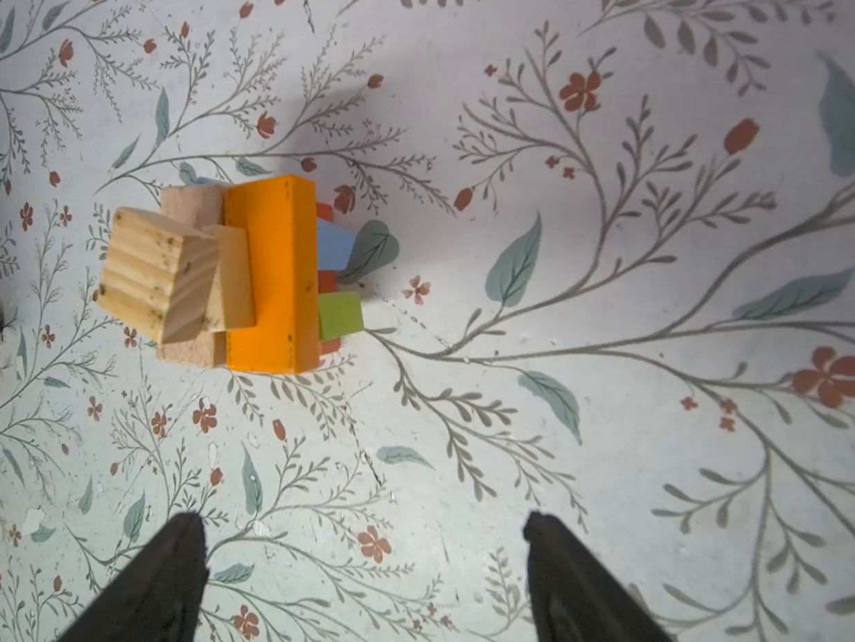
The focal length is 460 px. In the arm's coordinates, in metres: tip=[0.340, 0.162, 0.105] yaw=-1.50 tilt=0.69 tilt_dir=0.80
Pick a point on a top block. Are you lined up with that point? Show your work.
Top block: pixel (157, 273)
Where the gripper would land if lowered vertically: (478, 427)
Offset right in the image ≈ -0.063 m
Offset up in the image ≈ 0.053 m
Image right, in the arm's axes = (cos(yaw), sin(yaw)) = (cos(-1.50), sin(-1.50)) = (0.071, -0.997)
Image up, in the arm's axes = (-sin(yaw), cos(yaw)) = (0.997, 0.071)
Move = offset right × image right + offset up × image up = -0.063 × (0.071, -0.997) + 0.053 × (0.997, 0.071) = (0.048, 0.067) m
New position = tip + move = (0.340, 0.162) + (0.048, 0.067) = (0.388, 0.229) m
Distance to move = √(0.048² + 0.067²) = 0.082 m
Lined up (within 0.02 m)? 0.082 ≥ 0.02, so no
